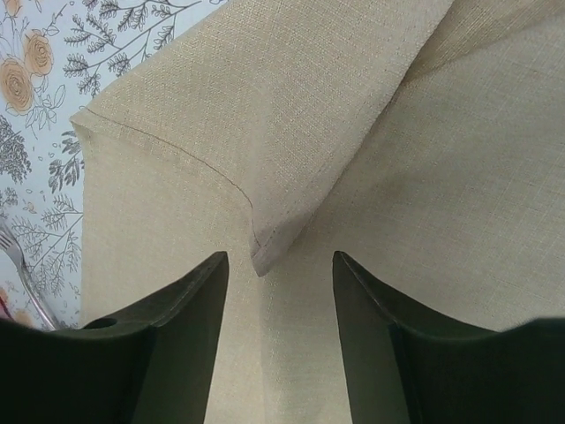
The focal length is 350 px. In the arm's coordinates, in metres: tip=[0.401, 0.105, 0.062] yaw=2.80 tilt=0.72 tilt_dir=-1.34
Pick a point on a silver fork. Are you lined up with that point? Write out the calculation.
Silver fork: pixel (11, 246)
Where the gripper would land if lowered straight down: (318, 229)
Offset right in the image ≈ -0.314 m
Offset up in the image ≈ -0.062 m
Image right, in the arm's axes = (cos(yaw), sin(yaw)) = (cos(2.80), sin(2.80)) = (-0.942, 0.335)
Image up, in the arm's axes = (-sin(yaw), cos(yaw)) = (-0.335, -0.942)
Move = offset right * image right + offset up * image up = -0.314 * (-0.942, 0.335) + (-0.062) * (-0.335, -0.942) = (0.317, -0.047) m
Goal = tip + move = (0.401, 0.105) + (0.317, -0.047) = (0.718, 0.058) m
Length of the move = sqrt(0.317^2 + (-0.047)^2) = 0.320 m
Lined up (within 0.02 m)? 0.320 >= 0.02, so no
